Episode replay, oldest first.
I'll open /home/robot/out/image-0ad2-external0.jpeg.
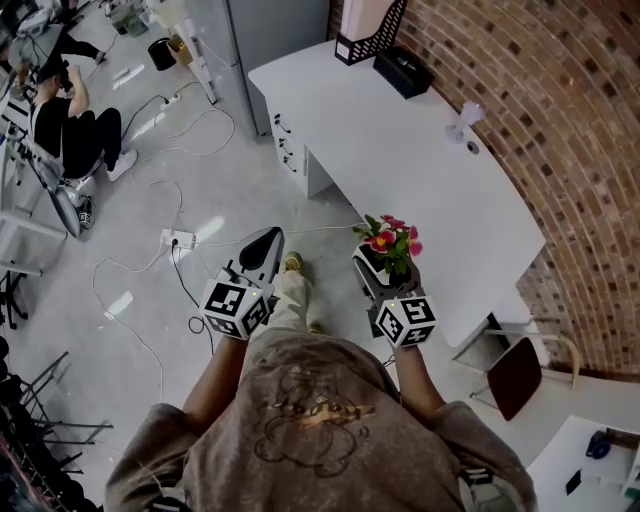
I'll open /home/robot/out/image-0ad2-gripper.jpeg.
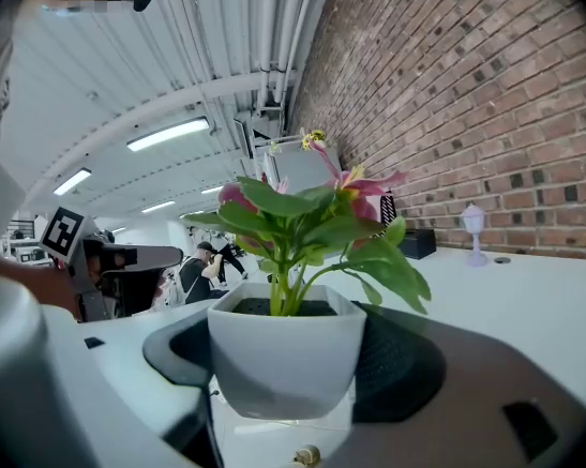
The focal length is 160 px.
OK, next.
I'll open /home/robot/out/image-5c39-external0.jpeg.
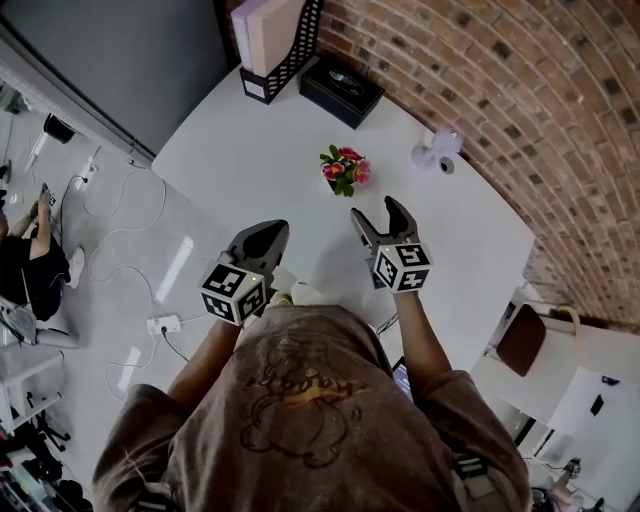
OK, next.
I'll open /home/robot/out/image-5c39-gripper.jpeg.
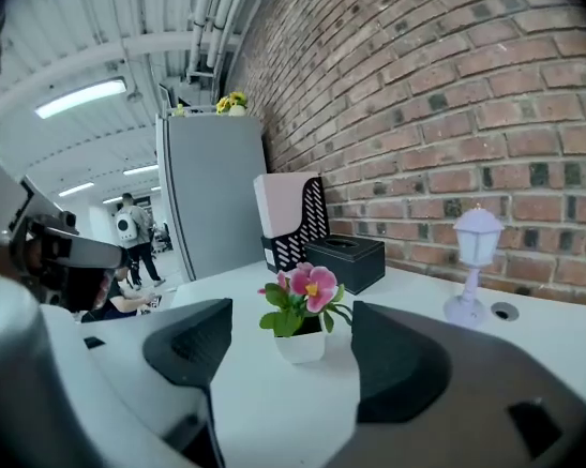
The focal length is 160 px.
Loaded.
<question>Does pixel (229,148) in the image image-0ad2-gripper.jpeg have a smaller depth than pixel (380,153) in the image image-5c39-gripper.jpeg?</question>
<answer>No</answer>
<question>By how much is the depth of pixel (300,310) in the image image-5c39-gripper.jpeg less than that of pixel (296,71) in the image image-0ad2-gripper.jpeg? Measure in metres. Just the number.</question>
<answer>1.23</answer>
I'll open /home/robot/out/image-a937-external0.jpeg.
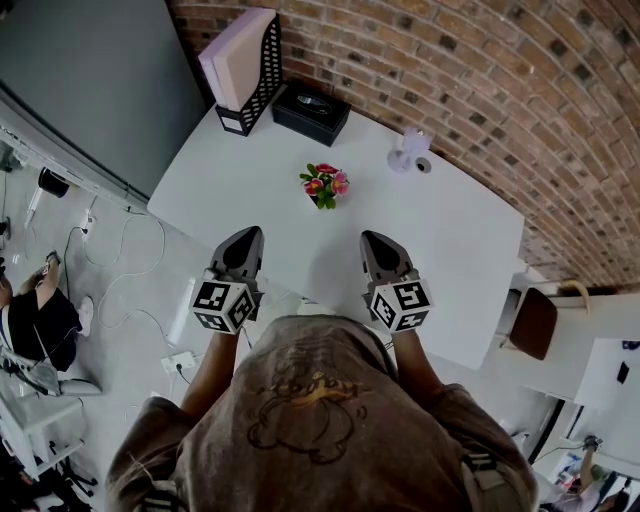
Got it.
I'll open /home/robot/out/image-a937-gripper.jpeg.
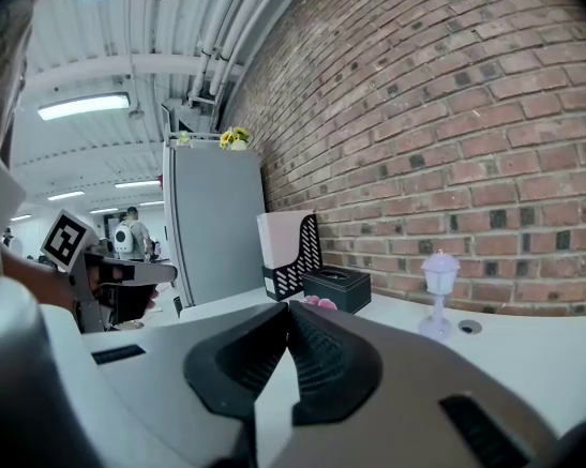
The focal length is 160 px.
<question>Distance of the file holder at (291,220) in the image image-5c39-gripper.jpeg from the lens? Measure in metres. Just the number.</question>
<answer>0.55</answer>
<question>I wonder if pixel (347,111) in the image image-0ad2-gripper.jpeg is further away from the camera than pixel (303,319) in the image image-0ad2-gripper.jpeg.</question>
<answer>Yes</answer>
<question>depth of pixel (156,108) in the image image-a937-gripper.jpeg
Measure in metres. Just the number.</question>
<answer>1.54</answer>
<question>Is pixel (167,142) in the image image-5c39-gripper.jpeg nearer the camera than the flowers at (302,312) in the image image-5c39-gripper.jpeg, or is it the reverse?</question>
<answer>flowers at (302,312) in the image image-5c39-gripper.jpeg</answer>
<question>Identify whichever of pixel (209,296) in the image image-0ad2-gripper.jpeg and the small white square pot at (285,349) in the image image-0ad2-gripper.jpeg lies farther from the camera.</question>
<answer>pixel (209,296) in the image image-0ad2-gripper.jpeg</answer>
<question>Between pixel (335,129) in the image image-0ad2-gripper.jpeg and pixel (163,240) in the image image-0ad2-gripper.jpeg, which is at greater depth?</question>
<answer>pixel (163,240) in the image image-0ad2-gripper.jpeg</answer>
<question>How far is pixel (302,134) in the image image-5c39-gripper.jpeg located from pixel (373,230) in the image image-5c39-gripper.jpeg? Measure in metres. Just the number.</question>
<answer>0.51</answer>
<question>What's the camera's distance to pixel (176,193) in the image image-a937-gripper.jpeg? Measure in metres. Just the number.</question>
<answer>0.69</answer>
